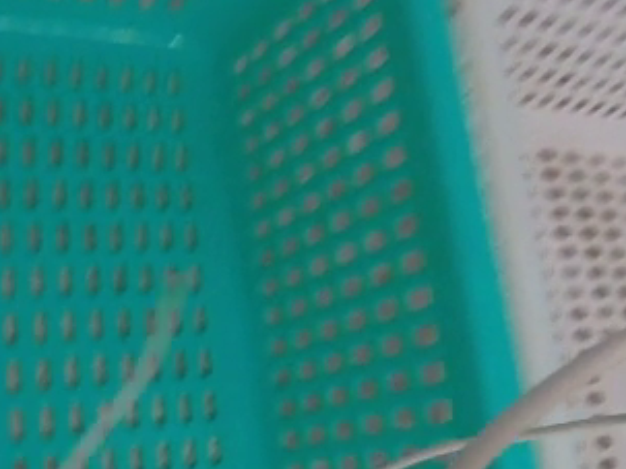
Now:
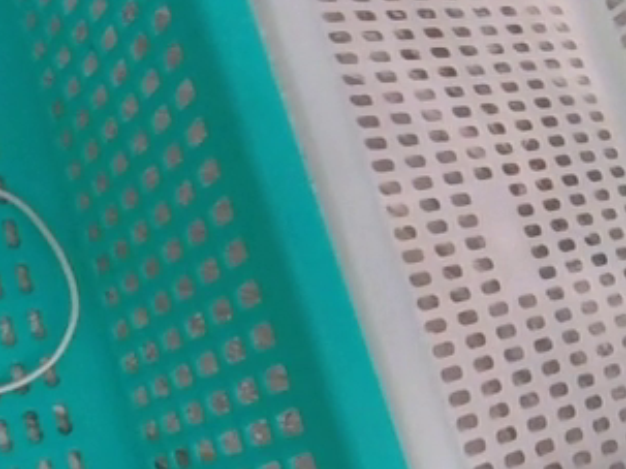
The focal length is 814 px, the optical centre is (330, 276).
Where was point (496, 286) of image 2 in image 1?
[612, 465]
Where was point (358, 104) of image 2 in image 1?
hidden
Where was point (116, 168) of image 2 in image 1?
[322, 330]
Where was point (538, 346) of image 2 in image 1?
out of view
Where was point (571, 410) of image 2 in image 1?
out of view
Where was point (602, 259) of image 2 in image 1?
out of view
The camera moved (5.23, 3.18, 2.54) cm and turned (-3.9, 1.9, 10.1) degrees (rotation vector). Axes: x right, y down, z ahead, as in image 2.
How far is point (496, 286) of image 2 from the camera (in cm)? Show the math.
In image 1: (612, 465)
Lens distortion: small
Corrected for the turn = (612, 465) rotated by (3.9, -1.9, -10.1) degrees = (602, 357)
Shift in x = 602 - 496 = 106 px
Pixels from centre = 602 - 330 = 272 px
Depth = (focal length * move right - pixels from centre * move ahead) / shift = (814 * 5.23 - 272 * 2.54) / 106 = (4257.22 - 690.88) / 106 = 3566.34 / 106 = 33.6 cm
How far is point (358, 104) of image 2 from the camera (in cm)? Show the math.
In image 1: hidden, so can't triangulate
Depth: about 33.2 cm
